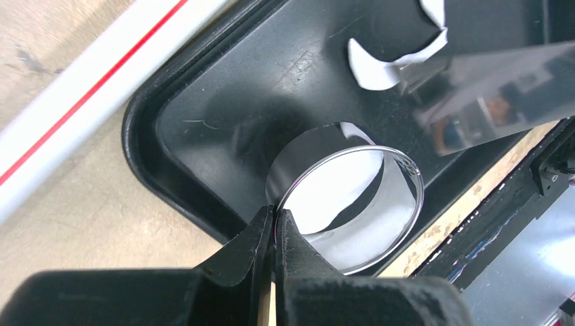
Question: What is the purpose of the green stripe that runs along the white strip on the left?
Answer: The stripe is red, not green.

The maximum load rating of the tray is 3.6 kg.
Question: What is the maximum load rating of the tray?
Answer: 3.6 kg

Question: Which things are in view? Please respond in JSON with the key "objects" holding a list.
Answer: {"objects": ["tray", "clear round-rimmed object", "white curved pieces", "long strip with a stripe", "blurred translucent object", "gripper"]}

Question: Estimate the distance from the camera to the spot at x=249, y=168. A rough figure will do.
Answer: around 0.20m

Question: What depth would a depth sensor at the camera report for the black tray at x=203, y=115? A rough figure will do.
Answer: around 0.17m

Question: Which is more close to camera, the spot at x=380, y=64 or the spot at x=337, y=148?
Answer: the spot at x=337, y=148

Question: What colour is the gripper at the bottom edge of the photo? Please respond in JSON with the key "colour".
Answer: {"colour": "black"}

